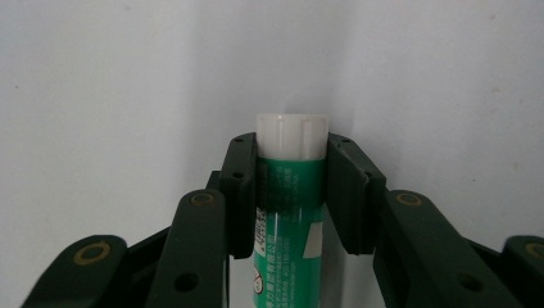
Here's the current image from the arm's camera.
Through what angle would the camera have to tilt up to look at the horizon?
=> roughly 71 deg
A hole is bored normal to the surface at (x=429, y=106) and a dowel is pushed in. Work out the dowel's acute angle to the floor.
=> roughly 90 deg
